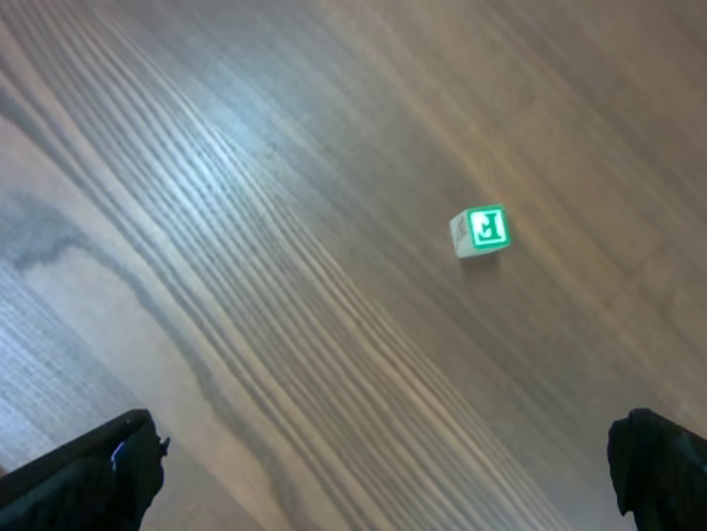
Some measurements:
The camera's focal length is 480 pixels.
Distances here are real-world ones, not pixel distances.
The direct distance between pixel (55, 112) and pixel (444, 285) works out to 28.4 centimeters.
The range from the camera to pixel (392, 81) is 36.6 centimeters.
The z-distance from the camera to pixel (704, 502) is 6.7 centimeters.
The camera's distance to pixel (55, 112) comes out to 32.4 centimeters.
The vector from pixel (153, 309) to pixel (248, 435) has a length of 10.0 centimeters.
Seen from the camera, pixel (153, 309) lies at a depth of 31.4 centimeters.
